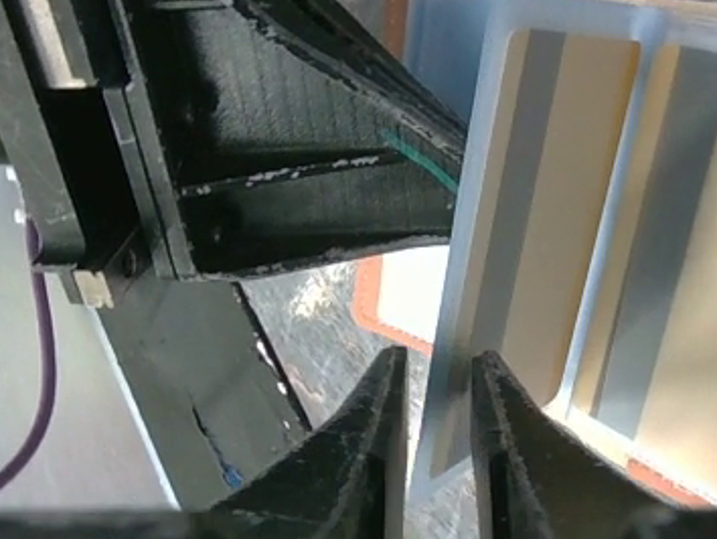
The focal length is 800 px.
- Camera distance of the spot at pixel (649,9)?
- about 6.3 in
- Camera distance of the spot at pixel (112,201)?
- about 7.0 in
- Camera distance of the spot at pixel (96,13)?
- about 5.9 in
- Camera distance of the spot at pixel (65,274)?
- about 6.7 in
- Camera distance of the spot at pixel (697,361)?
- about 6.3 in
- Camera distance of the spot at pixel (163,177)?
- about 6.8 in
